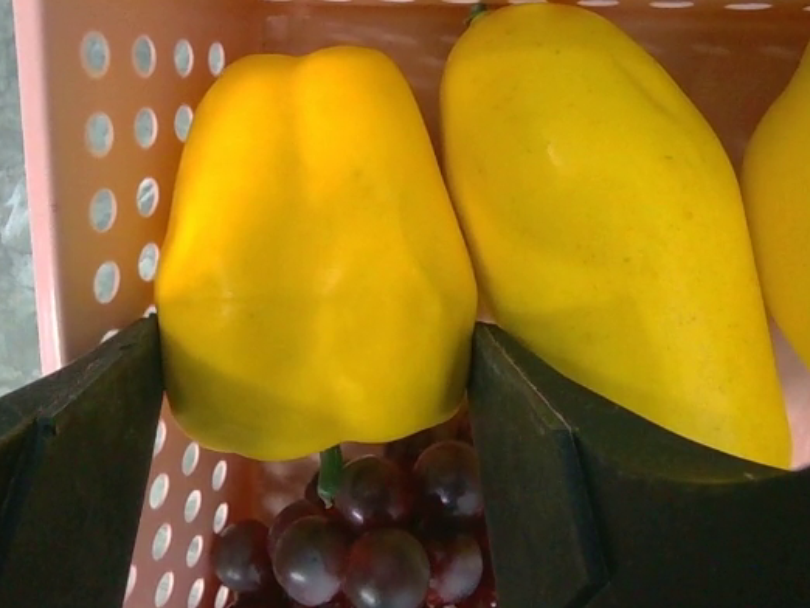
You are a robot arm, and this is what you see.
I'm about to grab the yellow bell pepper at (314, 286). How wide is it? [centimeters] Roughly 6.1 cm.
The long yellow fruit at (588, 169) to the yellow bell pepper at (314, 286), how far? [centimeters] Just about 5.6 cm.
